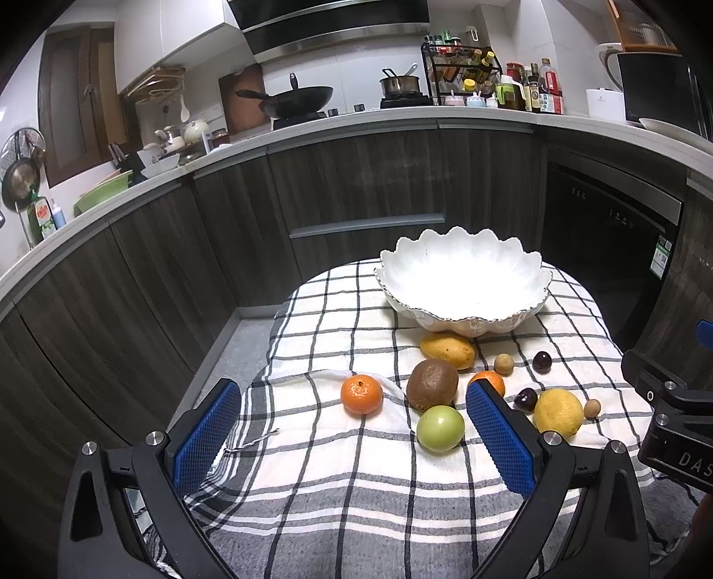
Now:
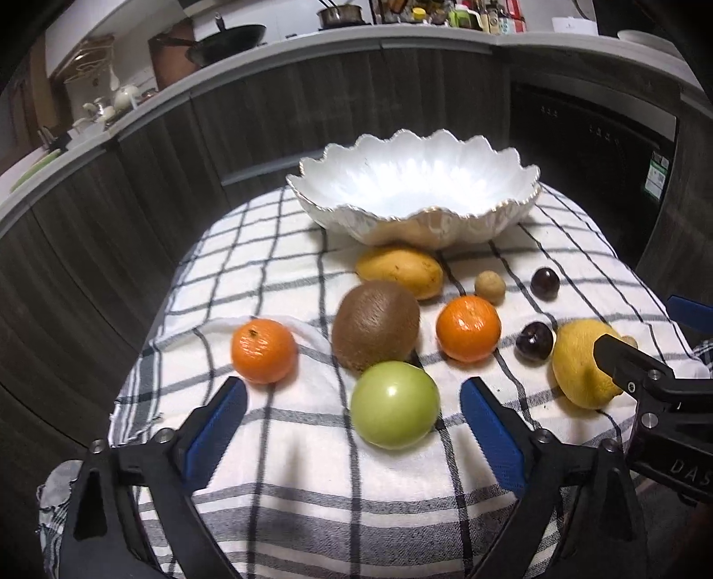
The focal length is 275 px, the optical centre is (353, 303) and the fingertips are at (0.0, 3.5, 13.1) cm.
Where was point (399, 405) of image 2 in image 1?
[444, 428]
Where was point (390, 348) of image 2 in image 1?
[440, 398]
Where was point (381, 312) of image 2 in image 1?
[438, 378]
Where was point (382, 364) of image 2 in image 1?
[436, 406]
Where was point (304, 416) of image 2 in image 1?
[385, 434]
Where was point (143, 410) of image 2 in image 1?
[258, 425]
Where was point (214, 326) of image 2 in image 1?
[322, 374]
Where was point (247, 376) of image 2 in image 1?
[352, 409]
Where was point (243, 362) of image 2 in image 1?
[351, 400]
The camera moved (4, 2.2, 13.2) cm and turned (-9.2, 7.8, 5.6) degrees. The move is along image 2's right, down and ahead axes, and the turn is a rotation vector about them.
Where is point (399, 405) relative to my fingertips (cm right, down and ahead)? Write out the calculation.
Same point in image 1: (444, 428)
Lens distortion: too large to triangulate
Estimated depth ≈ 12.2 cm
Right of the camera ≈ 2.2 cm
Down from the camera ≈ 4.8 cm
Offset = (right, down, depth) − fingertips = (2.2, 4.8, 12.2) − (0.0, 3.5, 13.1) = (2.2, 1.3, -0.9) cm
Would the fingertips close on that exact spot? maybe
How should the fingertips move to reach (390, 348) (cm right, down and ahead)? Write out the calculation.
Same point in image 1: (440, 398)
Lens distortion: too large to triangulate
Estimated depth ≈ 15.9 cm
Right of the camera = (x − centre x) × depth / focal length = (390 − 353) × 15.9 / 275 = 2.1 cm
Down from the camera = (y − centre y) × depth / focal length = (348 − 303) × 15.9 / 275 = 2.6 cm
Offset = (right, down, depth) − fingertips = (2.1, 2.6, 15.9) − (0.0, 3.5, 13.1) = (2.1, -0.9, 2.8) cm
Would the fingertips close on that exact spot? no
